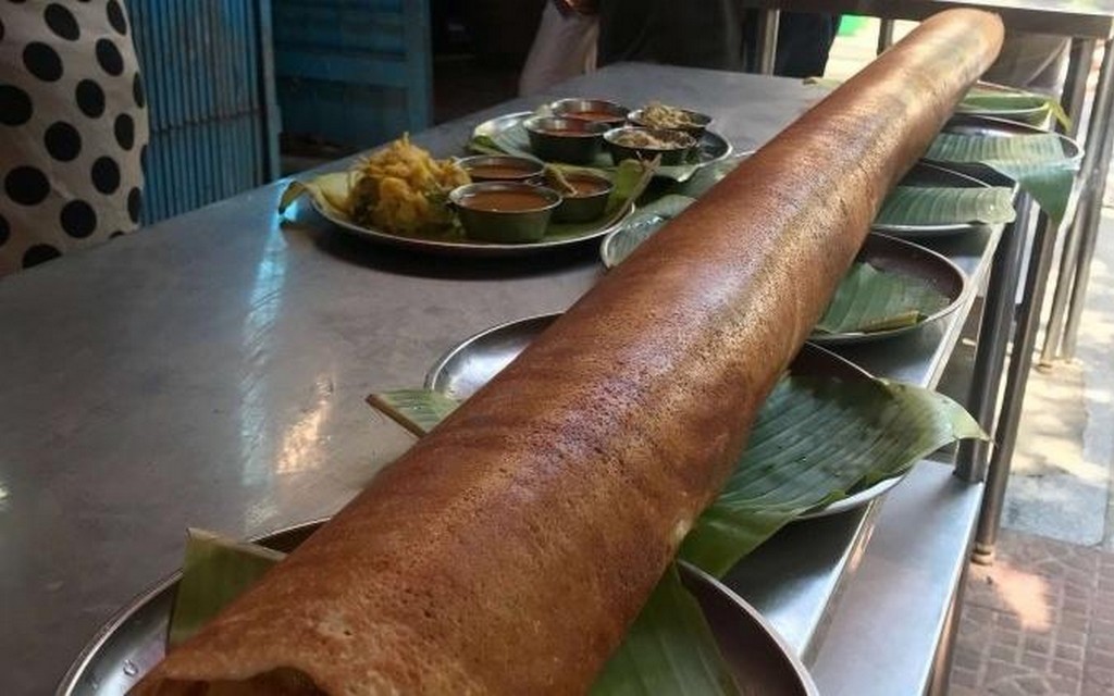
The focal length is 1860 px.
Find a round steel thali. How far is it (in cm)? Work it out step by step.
Location: (713, 598)
Edges: (95, 637), (780, 637)
Size in the image = 780 - 95 = 685 px
Real size ≈ 31.3 cm
Distance = focal length · real size / size in the image = 1860 · 31.3 / 685 = 85.0 cm
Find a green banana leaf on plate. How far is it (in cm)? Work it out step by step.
Location: (556, 232)
Edges: (279, 201), (633, 204)
Size in the image = √((633 - 279)² + (204 - 201)²) = 354 px
Real size ≈ 27.3 cm
Distance = focal length · real size / size in the image = 1860 · 27.3 / 354 = 143.4 cm
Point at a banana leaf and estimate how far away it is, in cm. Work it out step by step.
Location: (821, 457)
Edges: (683, 546), (941, 395)
Size in the image = √((941 - 683)² + (546 - 395)²) = 299 px
Real size ≈ 16.6 cm
Distance = focal length · real size / size in the image = 1860 · 16.6 / 299 = 103.3 cm
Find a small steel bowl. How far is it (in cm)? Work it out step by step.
Location: (505, 211)
Edges: (453, 206), (552, 213)
Size in the image = √((552 - 453)² + (213 - 206)²) = 99 px
Real size ≈ 7.2 cm
Distance = focal length · real size / size in the image = 1860 · 7.2 / 99 = 135.3 cm
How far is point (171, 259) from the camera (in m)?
1.312
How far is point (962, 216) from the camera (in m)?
1.417
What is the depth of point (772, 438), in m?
1.059
